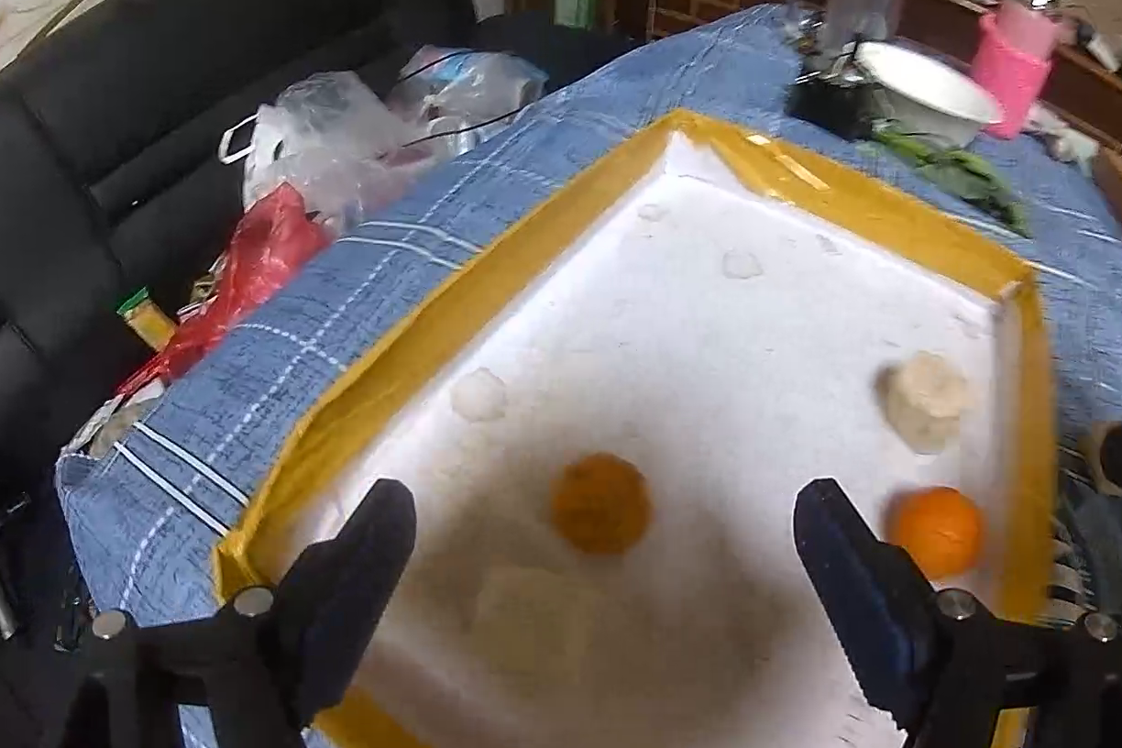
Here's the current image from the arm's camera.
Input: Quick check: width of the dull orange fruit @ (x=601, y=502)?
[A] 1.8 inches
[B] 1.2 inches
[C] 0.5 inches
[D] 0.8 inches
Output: [B]
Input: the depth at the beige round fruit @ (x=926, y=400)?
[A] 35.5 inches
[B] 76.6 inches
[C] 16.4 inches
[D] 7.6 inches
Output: [D]
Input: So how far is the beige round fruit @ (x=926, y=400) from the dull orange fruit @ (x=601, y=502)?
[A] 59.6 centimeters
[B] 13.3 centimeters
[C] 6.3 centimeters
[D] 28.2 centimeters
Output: [B]
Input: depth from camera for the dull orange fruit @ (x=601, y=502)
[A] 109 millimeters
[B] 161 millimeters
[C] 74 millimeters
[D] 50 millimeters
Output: [B]
